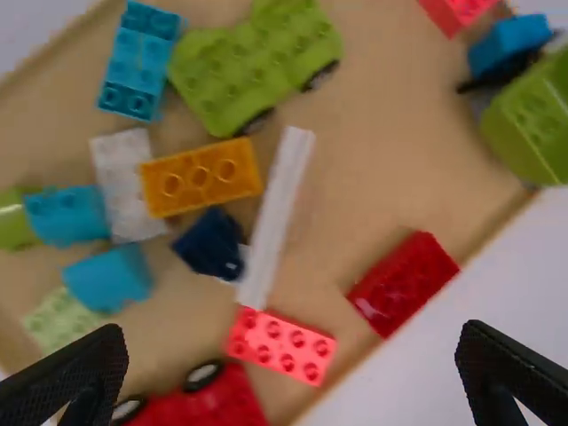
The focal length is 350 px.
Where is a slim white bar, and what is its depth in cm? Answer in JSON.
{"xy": [276, 217], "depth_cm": 18.3}
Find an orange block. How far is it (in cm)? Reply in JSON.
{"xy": [202, 177], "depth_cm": 19.7}
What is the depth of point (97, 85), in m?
0.21
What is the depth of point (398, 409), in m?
0.24
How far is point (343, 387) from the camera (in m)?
0.23
